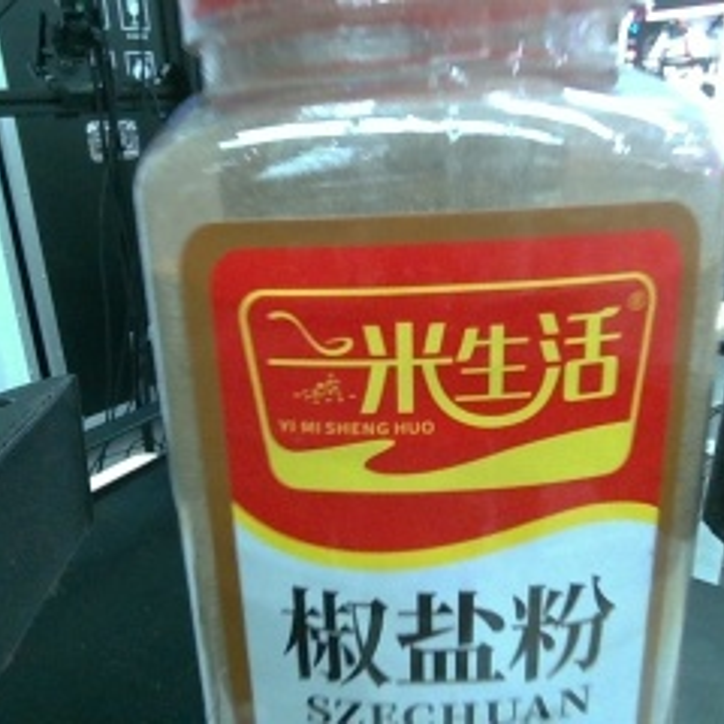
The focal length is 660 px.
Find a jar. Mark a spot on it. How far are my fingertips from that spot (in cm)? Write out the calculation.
Where the fingertips would meet: at (385, 399), depth ~ 11.2 cm
Jar: at (435, 191), depth ~ 6.9 cm
Ahead = object depth - fingertip depth = 6.9 - 11.2 = -4.3 cm
Right of the fingertips ~ 0.2 cm
Down from the fingertips ~ -2.5 cm
Straight-line distance = sqrt(ahead**2 + right**2 + down**2) = sqrt((-4.3)**2 + 0.2**2 + (-2.5)**2) = 5.0 cm
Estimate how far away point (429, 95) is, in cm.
7.1
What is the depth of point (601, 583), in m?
0.083
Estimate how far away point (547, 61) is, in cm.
7.3
